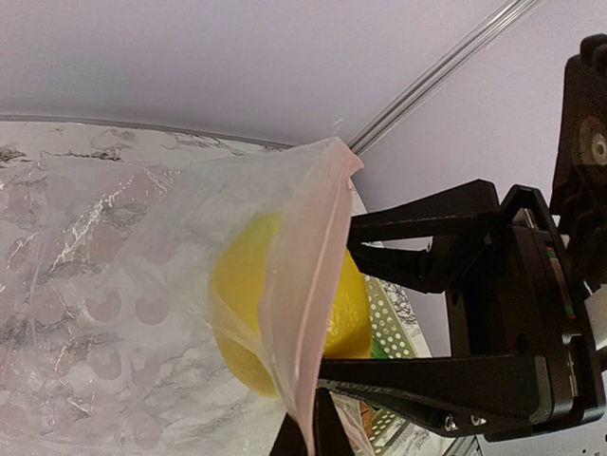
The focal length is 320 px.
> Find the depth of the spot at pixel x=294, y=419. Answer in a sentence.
The spot at pixel x=294, y=419 sits 7.2 centimeters from the camera.
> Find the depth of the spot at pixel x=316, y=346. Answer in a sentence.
The spot at pixel x=316, y=346 sits 8.8 centimeters from the camera.
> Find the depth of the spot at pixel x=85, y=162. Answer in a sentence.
The spot at pixel x=85, y=162 sits 35.8 centimeters from the camera.
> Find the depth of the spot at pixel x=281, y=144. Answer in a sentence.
The spot at pixel x=281, y=144 sits 66.8 centimeters from the camera.
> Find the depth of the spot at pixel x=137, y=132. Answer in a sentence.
The spot at pixel x=137, y=132 sits 43.9 centimeters from the camera.
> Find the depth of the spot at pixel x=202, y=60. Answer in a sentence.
The spot at pixel x=202, y=60 sits 41.7 centimeters from the camera.
